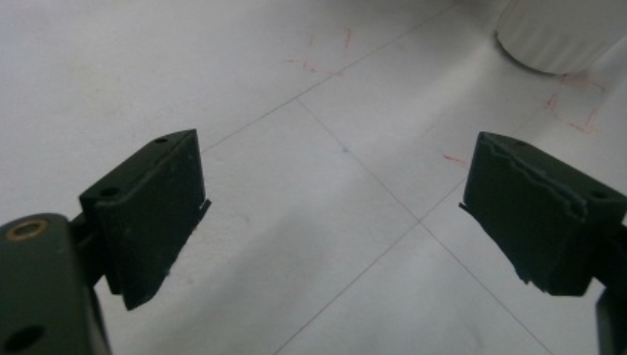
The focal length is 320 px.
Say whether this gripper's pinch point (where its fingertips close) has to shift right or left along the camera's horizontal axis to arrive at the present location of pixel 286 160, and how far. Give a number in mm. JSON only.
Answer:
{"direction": "left", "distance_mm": 18}

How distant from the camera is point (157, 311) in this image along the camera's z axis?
4.82 inches

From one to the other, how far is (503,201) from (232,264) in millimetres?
101

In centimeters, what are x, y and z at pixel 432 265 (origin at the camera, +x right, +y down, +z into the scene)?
(5.1, 3.8, 13.9)

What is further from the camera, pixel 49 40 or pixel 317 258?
pixel 49 40

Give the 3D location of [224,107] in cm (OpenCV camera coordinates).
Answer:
(-4.8, -3.8, 17.2)

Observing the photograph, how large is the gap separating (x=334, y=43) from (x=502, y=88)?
105 mm

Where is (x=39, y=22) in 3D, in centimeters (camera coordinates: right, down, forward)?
(-16.5, -9.3, 19.2)

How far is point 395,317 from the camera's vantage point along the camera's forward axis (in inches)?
5.02

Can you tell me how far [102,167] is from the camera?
0.15m

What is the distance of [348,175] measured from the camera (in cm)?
15.8

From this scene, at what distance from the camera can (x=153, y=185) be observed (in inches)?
2.86

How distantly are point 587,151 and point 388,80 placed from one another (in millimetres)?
115

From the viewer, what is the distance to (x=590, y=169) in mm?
167

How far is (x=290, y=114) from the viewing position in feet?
0.57

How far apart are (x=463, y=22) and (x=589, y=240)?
7.95 inches

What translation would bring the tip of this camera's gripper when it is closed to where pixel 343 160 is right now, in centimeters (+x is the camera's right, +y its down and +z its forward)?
(1.0, -0.4, 5.4)

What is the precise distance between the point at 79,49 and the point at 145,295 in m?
0.18

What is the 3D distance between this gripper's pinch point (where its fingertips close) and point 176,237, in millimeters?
51

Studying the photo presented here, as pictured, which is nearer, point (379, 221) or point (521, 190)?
point (521, 190)

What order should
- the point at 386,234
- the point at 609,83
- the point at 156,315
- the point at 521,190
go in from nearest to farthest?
the point at 521,190
the point at 156,315
the point at 386,234
the point at 609,83

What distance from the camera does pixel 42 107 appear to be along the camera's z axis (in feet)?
0.54

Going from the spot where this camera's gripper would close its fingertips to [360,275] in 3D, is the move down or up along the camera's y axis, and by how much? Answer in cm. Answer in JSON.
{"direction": "down", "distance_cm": 4.6}

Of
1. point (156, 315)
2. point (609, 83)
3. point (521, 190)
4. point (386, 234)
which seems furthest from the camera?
point (609, 83)

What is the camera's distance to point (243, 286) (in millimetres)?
129

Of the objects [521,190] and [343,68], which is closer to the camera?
[521,190]

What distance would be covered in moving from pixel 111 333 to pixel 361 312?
94mm
